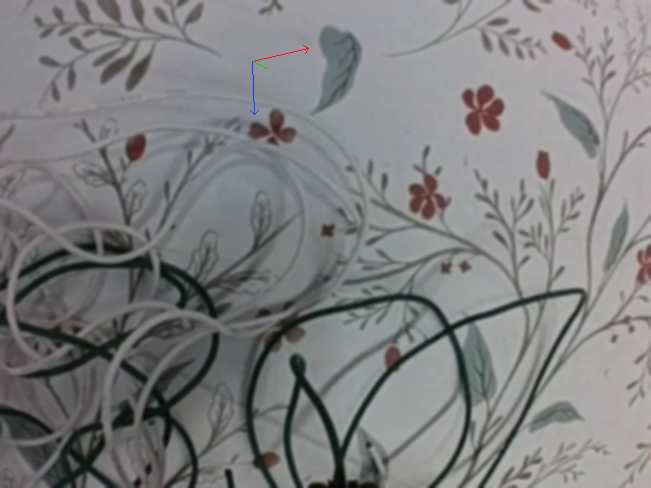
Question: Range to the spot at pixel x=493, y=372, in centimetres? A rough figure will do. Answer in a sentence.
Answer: From where the picture was taken, the spot at pixel x=493, y=372 is about 15 centimetres away.

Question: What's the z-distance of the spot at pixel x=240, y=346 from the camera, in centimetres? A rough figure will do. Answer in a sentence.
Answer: The spot at pixel x=240, y=346 has a depth from the camera of 14 centimetres.

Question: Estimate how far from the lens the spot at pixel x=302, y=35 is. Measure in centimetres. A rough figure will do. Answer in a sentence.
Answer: The distance between the lens and the spot at pixel x=302, y=35 is 14 centimetres.

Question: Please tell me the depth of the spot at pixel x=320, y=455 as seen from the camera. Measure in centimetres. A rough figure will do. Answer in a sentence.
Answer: Along the camera's viewing axis, the spot at pixel x=320, y=455 is 14 centimetres out.

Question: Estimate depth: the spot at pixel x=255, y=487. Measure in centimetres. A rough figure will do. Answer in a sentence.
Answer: The spot at pixel x=255, y=487 lies at roughly 14 centimetres from the camera.

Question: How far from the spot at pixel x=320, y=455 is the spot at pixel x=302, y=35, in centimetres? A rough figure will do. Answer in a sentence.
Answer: A straight line from the spot at pixel x=302, y=35 to the spot at pixel x=320, y=455 would be 13 centimetres long.

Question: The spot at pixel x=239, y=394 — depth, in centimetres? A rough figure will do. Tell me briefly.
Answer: The depth of the spot at pixel x=239, y=394 is 14 centimetres.

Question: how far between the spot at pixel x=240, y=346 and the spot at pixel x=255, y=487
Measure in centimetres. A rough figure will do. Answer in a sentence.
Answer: The distance separating the spot at pixel x=240, y=346 and the spot at pixel x=255, y=487 is roughly 5 centimetres.

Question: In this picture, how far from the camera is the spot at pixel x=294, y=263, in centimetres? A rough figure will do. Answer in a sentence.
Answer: From where the picture was taken, the spot at pixel x=294, y=263 is about 14 centimetres away.

